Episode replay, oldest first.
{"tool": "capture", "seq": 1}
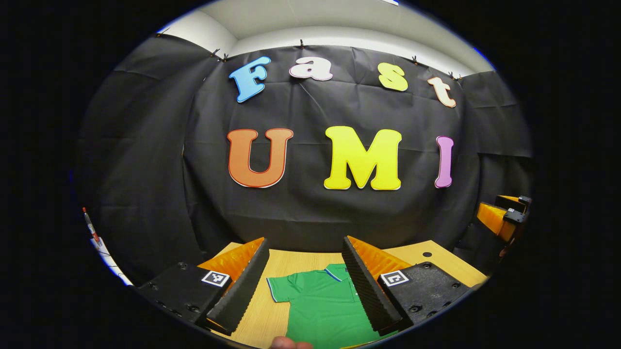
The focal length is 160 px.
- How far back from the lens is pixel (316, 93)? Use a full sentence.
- Seen from the camera, pixel (316, 93) lies at a depth of 24.9 inches.
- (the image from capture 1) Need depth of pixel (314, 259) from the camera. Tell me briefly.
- From the lens, pixel (314, 259) is about 21.6 inches away.
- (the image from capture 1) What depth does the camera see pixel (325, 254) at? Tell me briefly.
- The photo places pixel (325, 254) at a depth of 23.3 inches.
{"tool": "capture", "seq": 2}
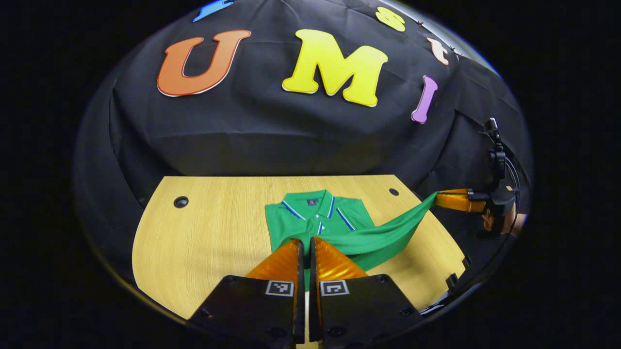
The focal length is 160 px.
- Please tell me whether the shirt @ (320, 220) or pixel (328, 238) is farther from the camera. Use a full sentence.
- Out of the shirt @ (320, 220) and pixel (328, 238), the one further from the camera is the shirt @ (320, 220).
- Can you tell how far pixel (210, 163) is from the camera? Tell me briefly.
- The photo places pixel (210, 163) at a depth of 17.7 inches.
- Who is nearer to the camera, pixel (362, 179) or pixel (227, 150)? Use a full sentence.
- Of pixel (362, 179) and pixel (227, 150), the one in front from the camera's view is pixel (227, 150).
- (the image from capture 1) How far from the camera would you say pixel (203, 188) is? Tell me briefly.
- Pixel (203, 188) is at a depth of 23.2 inches.
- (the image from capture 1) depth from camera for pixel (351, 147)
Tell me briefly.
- Measured from the camera, pixel (351, 147) is 23.9 inches away.
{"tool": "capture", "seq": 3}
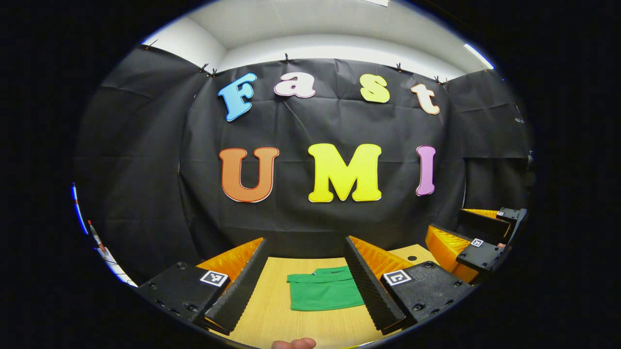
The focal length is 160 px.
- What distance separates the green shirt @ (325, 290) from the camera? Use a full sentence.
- From the lens, the green shirt @ (325, 290) is about 15.9 inches away.
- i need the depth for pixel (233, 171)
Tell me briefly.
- From the lens, pixel (233, 171) is about 26.5 inches away.
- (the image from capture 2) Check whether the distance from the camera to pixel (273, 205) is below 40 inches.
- Yes
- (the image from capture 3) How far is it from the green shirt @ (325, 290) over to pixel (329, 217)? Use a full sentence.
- In the real scene, the green shirt @ (325, 290) and pixel (329, 217) are separated by 14.2 inches, point to point.
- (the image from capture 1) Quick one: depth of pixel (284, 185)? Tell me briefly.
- The distance between the lens and pixel (284, 185) is 25.1 inches.
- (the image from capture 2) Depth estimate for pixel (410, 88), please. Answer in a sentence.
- The distance from the camera to pixel (410, 88) comes out to 16.9 inches.
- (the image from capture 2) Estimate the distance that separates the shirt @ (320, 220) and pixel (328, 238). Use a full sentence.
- A straight line from the shirt @ (320, 220) to pixel (328, 238) would be 10.3 inches long.
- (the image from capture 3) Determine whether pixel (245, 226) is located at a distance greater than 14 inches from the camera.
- Yes
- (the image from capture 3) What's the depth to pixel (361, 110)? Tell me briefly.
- Pixel (361, 110) sits 28.0 inches from the camera.
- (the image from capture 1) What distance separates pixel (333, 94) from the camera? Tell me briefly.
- Pixel (333, 94) has a depth from the camera of 24.7 inches.
